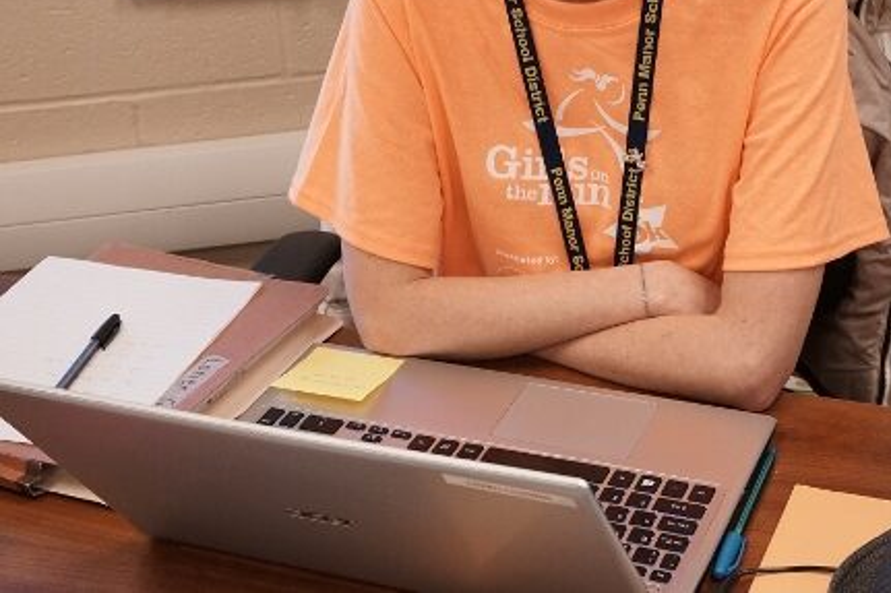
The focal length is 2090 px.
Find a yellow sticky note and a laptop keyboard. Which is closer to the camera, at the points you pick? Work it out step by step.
Yellow sticky note: at (340, 372), depth ≈ 157.6 cm
Laptop keyboard: at (617, 490), depth ≈ 142.4 cm
Compare the depths: 142.4 < 157.6
Closer: laptop keyboard
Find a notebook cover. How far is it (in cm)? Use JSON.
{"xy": [240, 329], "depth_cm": 160.8}
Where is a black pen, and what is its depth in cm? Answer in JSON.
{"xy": [91, 350], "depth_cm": 157.6}
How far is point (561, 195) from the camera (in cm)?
168.9
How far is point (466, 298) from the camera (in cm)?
164.4
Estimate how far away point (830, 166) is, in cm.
162.9
